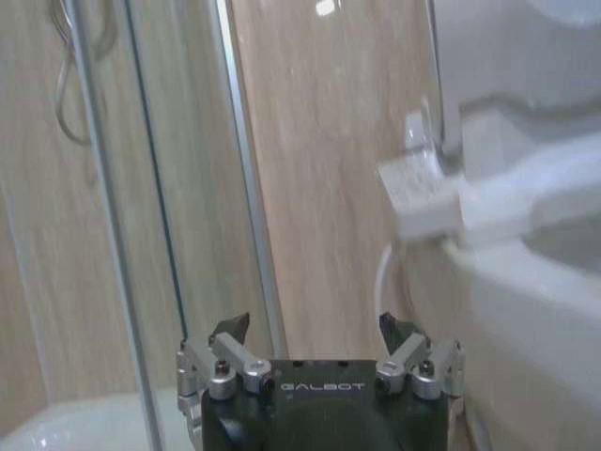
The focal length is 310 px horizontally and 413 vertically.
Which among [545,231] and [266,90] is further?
[266,90]

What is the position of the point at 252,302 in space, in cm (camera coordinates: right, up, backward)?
(-14.3, -15.4, -84.9)

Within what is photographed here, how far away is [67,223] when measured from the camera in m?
0.955

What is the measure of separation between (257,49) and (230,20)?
108mm

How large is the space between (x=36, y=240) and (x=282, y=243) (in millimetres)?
828

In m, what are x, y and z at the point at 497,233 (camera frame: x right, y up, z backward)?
(0.231, -0.005, -0.358)

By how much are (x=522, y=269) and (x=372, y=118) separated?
532mm

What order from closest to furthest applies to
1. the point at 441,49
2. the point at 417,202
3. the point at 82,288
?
the point at 417,202, the point at 441,49, the point at 82,288

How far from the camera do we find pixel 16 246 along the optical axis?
100.9 centimetres

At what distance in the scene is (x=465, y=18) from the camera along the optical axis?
1.354ft

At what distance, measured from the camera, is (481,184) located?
0.402 metres

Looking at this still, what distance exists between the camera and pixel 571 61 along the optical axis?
396mm

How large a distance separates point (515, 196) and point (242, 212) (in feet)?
2.098

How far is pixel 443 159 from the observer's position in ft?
1.397

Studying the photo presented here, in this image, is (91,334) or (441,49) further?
(91,334)

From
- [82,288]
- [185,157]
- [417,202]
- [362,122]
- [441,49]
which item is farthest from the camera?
[82,288]

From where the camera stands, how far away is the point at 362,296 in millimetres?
796

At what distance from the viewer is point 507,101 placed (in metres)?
0.422

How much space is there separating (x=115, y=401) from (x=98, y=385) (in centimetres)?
9.4

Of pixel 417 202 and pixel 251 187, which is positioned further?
pixel 251 187

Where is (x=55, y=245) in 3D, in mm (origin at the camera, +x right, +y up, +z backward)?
(-796, -43, -971)

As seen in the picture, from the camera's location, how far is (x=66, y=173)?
0.943 metres

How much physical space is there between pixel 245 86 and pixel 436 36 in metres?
0.572
